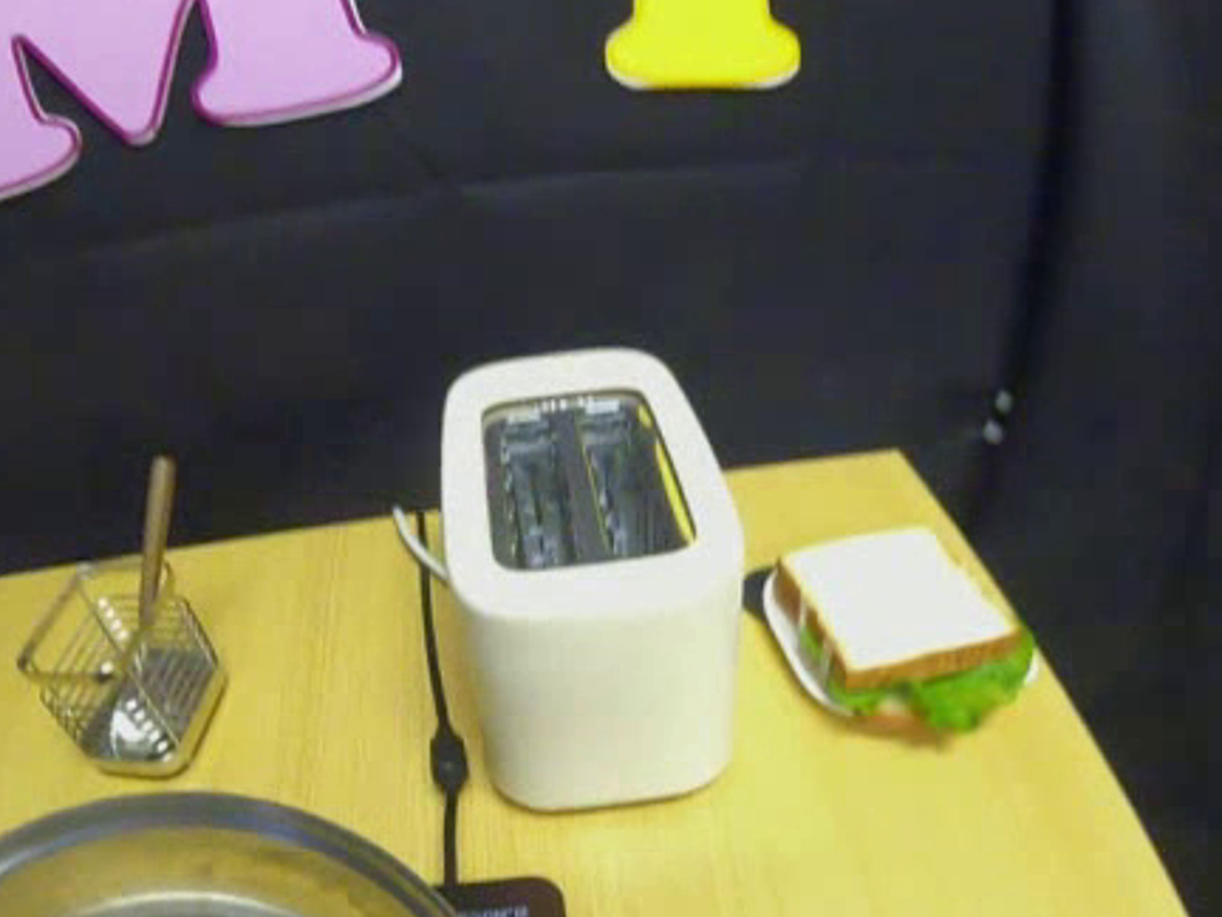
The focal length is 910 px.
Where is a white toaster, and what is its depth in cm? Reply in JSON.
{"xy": [589, 505], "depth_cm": 38.9}
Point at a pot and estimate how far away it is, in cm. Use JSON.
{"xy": [162, 878], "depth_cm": 33.4}
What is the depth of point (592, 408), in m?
0.449
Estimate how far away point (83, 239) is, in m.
0.621
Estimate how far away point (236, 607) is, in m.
0.634
